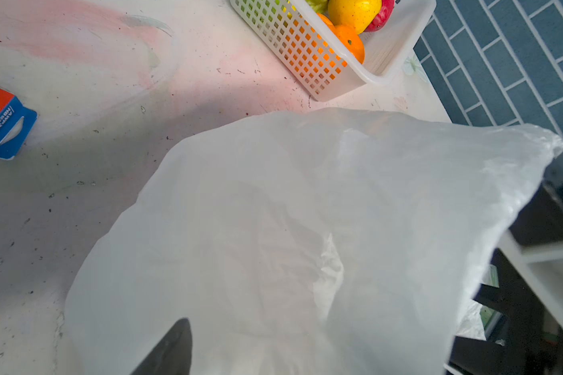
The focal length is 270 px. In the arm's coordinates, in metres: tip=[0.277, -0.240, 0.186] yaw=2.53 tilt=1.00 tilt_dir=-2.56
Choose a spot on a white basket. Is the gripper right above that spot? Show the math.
White basket: at (272, 7)
Going straight down, the gripper lands at: (180, 309)
Gap right in the picture: about 0.047 m
Gap up in the picture: about 0.306 m
Picture right, in the arm's axes = (cos(yaw), sin(yaw)) = (cos(2.53), sin(2.53)) = (-0.819, 0.574)
Picture up, in the arm's axes = (-sin(yaw), cos(yaw)) = (-0.574, -0.819)
Move = gap right * picture right + gap up * picture up = 0.047 * (-0.819, 0.574) + 0.306 * (-0.574, -0.819) = (-0.214, -0.224) m
New position = tip + move = (0.277, -0.240) + (-0.214, -0.224) = (0.063, -0.464) m
Distance to move = sqrt((-0.214)^2 + (-0.224)^2) = 0.310 m
Lined up (within 0.02 m)? 0.310 >= 0.02, so no
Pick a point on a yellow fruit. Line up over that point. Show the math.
Yellow fruit: at (355, 4)
Going straight down, the gripper lands at: (180, 309)
Gap right in the picture: about 0.165 m
Gap up in the picture: about 0.362 m
Picture right, in the arm's axes = (cos(yaw), sin(yaw)) = (cos(2.53), sin(2.53)) = (-0.819, 0.574)
Picture up, in the arm's axes = (-sin(yaw), cos(yaw)) = (-0.574, -0.819)
Move = gap right * picture right + gap up * picture up = 0.165 * (-0.819, 0.574) + 0.362 * (-0.574, -0.819) = (-0.343, -0.202) m
New position = tip + move = (0.277, -0.240) + (-0.343, -0.202) = (-0.066, -0.442) m
Distance to move = sqrt((-0.343)^2 + (-0.202)^2) = 0.398 m
Already lined up (within 0.02 m)? 0.398 >= 0.02, so no
